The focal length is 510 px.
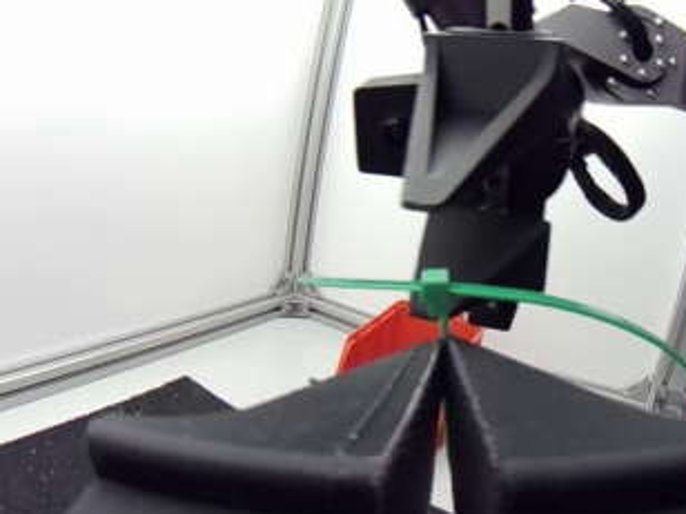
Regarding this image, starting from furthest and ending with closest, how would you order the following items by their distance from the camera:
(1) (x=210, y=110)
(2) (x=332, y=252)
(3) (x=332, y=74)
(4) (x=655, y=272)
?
(2) (x=332, y=252), (3) (x=332, y=74), (1) (x=210, y=110), (4) (x=655, y=272)

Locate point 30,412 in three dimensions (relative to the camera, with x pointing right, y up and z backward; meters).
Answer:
(-0.404, -0.200, -0.530)

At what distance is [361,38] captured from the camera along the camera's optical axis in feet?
2.935

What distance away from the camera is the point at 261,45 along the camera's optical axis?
0.809 m

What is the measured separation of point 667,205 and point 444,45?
66.1cm

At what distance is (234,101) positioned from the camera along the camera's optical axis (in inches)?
31.57

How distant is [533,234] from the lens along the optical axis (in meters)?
0.190

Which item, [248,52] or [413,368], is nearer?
[413,368]

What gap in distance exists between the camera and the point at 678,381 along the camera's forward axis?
2.099 ft

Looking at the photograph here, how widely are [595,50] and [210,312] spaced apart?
75.8 cm

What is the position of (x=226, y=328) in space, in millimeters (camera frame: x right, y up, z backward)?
(-208, -126, -871)

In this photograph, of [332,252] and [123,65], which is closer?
[123,65]

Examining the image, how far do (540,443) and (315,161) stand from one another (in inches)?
37.17

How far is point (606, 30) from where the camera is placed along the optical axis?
9.58 inches

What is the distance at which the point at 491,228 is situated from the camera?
0.194m

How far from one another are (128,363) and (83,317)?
0.094 m

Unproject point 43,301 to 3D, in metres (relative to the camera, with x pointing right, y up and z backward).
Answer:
(-0.411, -0.067, -0.600)

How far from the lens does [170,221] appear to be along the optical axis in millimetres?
764

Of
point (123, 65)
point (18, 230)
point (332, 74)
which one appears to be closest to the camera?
point (18, 230)

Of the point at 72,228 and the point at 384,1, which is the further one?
the point at 384,1

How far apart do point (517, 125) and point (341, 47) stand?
85.0 cm

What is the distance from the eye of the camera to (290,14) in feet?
2.744

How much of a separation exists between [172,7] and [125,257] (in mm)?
364
